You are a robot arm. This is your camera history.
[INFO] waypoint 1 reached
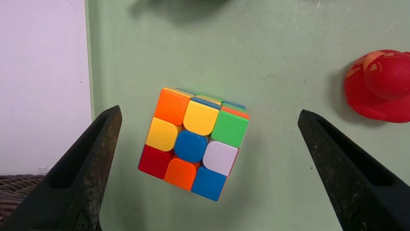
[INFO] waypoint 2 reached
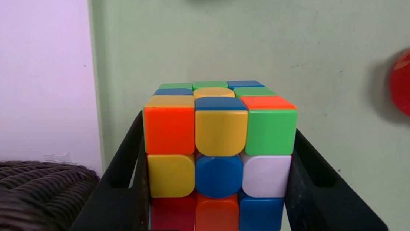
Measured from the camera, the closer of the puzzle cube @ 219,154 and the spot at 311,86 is the puzzle cube @ 219,154.
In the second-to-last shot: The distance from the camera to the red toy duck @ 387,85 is 13.8cm.
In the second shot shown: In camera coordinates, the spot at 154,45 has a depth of 17.7cm.
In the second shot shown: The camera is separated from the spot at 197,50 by 17.1cm.
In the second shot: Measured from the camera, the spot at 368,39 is 14.8cm away.
